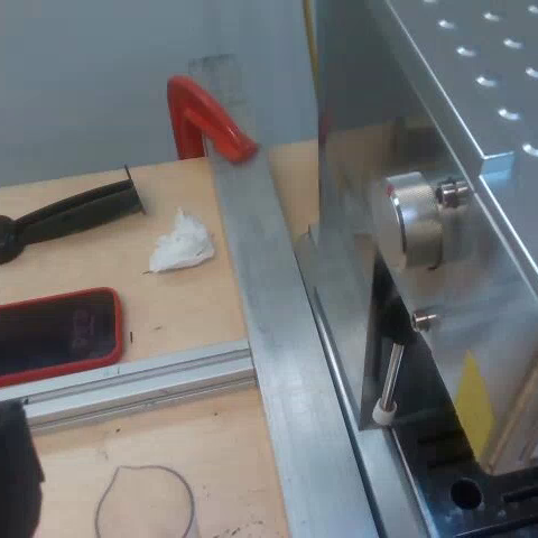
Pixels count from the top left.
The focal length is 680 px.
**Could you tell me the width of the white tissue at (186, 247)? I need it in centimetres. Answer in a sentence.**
A grasp on the white tissue at (186, 247) requires a jaw opening of about 4.2 cm.

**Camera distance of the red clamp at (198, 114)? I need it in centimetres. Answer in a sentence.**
The red clamp at (198, 114) is at a depth of 64.6 cm.

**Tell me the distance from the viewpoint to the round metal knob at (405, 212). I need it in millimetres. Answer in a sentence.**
The distance between the lens and the round metal knob at (405, 212) is 245 mm.

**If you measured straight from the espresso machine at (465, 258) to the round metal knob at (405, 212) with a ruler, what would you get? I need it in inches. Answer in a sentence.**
The round metal knob at (405, 212) lies at a distance from the espresso machine at (465, 258) of about 1.2 in.

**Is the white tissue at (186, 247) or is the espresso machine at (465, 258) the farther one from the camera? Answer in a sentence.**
Of the white tissue at (186, 247) and the espresso machine at (465, 258), the more distant from the viewpoint is the white tissue.

